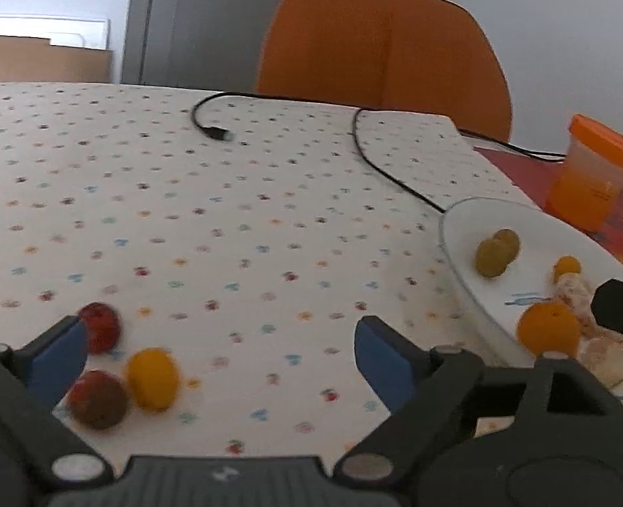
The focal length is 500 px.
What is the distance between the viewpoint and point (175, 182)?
1.154 ft

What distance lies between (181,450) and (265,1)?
1660mm

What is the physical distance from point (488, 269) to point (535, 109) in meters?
0.925

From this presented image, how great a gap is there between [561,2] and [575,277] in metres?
0.932

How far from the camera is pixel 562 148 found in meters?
1.021

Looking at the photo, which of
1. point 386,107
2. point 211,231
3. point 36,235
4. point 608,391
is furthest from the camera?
point 386,107

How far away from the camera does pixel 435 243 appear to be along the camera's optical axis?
384 mm

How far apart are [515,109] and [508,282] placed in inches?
37.54

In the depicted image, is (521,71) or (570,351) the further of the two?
(521,71)

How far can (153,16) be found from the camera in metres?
1.446

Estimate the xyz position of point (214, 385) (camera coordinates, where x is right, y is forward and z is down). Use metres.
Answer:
(-0.044, 0.224, 0.063)

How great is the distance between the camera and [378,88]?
2.590 feet

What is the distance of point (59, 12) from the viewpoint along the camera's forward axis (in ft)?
4.369

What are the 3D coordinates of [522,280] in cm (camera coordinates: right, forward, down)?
(16.8, 36.7, 2.4)

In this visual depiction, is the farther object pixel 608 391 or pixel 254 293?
pixel 254 293

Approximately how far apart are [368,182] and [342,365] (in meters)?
0.219

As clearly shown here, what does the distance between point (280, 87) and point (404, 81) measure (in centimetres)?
25.4

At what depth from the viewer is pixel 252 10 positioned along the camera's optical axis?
61.24 inches

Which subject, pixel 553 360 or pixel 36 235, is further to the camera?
pixel 36 235

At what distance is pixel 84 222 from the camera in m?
0.287

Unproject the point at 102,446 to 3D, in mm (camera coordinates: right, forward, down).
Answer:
(-82, 180, 82)

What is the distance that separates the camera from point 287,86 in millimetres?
671

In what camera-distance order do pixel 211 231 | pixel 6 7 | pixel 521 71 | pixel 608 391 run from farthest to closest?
1. pixel 6 7
2. pixel 521 71
3. pixel 211 231
4. pixel 608 391
